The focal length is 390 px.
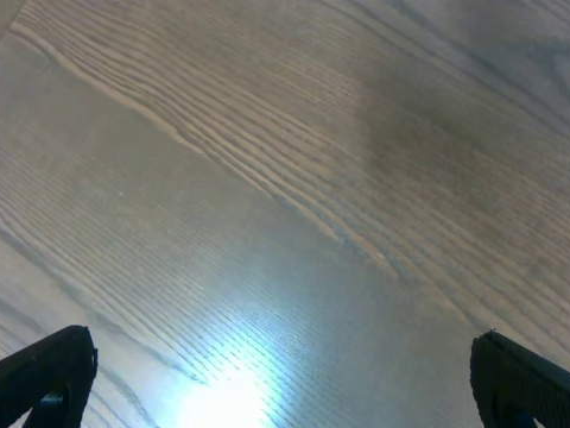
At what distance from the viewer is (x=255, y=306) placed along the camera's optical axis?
370 mm

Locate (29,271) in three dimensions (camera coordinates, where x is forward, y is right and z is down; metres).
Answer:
(0.406, -0.272, 0.061)

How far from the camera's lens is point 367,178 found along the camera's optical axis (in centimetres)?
37.1

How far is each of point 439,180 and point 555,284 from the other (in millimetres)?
135

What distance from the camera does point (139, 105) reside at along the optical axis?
412 mm

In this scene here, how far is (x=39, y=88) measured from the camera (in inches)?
16.99

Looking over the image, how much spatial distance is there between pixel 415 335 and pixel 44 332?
370mm

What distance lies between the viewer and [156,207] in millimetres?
396

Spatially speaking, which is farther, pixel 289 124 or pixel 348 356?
pixel 289 124

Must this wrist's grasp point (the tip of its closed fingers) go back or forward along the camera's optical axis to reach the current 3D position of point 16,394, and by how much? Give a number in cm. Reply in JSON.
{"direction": "back", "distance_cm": 2.6}

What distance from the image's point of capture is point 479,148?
0.360 m

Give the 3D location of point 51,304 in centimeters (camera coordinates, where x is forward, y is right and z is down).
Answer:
(39.8, -24.3, 9.5)

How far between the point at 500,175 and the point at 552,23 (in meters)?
0.157

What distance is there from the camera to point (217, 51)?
1.337 feet

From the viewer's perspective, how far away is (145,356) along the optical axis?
379 millimetres

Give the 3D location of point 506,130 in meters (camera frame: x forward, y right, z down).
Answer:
(0.359, 0.207, -0.078)

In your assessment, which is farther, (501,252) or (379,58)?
(379,58)

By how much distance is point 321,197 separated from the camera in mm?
375

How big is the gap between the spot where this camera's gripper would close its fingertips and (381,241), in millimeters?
282

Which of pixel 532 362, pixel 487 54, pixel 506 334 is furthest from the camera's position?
pixel 487 54

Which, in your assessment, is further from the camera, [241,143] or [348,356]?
[241,143]

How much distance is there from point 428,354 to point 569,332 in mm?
122

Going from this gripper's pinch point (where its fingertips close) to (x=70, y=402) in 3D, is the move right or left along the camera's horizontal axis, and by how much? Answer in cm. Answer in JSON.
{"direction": "left", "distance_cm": 4.7}

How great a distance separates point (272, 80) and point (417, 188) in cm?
18.1

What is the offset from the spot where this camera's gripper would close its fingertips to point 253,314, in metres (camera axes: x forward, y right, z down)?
(0.274, -0.029, 0.062)

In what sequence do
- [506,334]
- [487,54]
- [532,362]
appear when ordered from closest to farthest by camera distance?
[532,362], [506,334], [487,54]

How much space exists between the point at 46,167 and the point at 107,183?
0.250 ft
